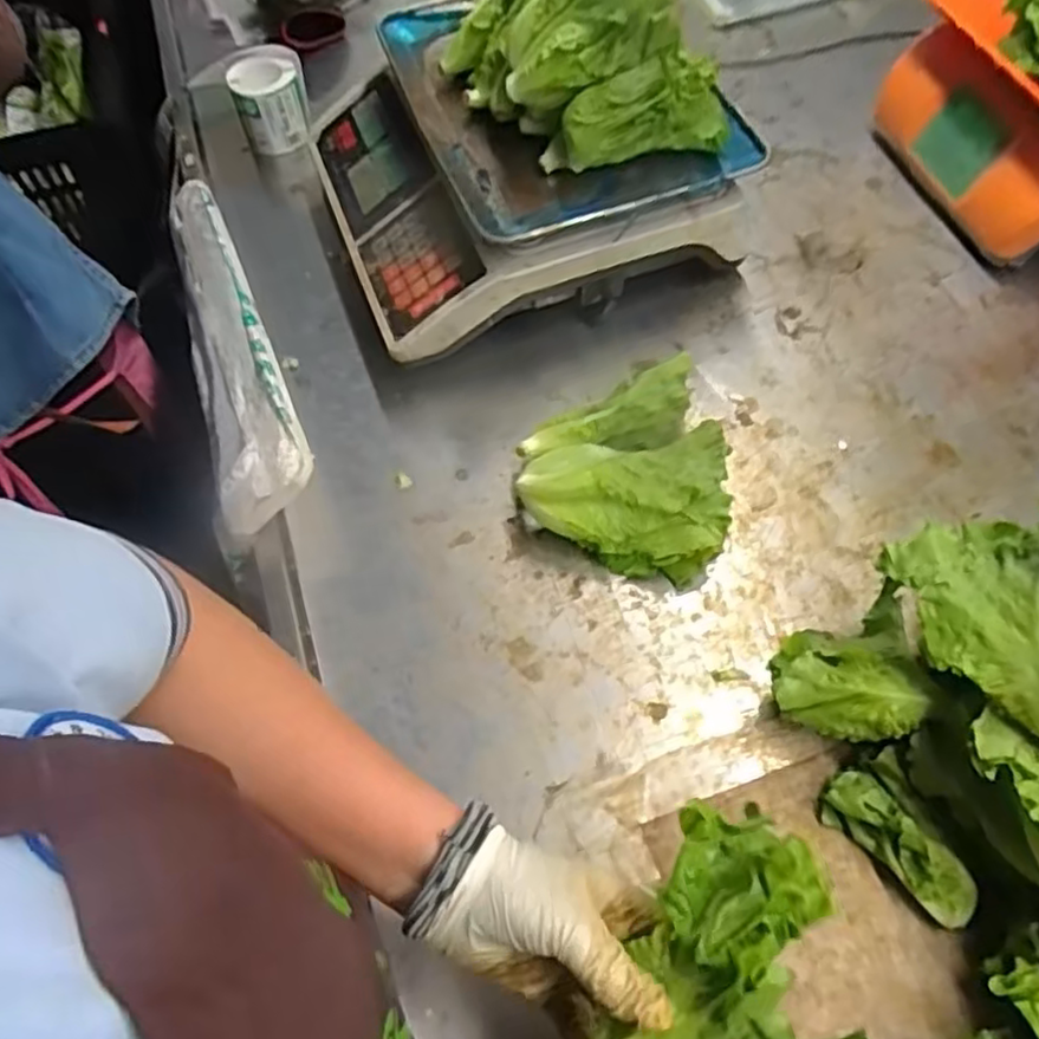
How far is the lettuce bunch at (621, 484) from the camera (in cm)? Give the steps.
Opposite edges: (680, 353), (680, 586)
Actual size ≈ 17.5 cm
Size in the image = 586 - 353 = 233 px
Focal length ≈ 790 px
Depth = focal length · actual size / size in the image = 790 · 17.5 / 233 = 59.3 cm
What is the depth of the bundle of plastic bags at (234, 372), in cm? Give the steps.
Opposite edges: (192, 178), (247, 550)
Actual size ≈ 31.1 cm
Size in the image = √((247 - 192)² + (550 - 178)²) = 376 px
Depth = focal length · actual size / size in the image = 790 · 31.1 / 376 = 65.3 cm
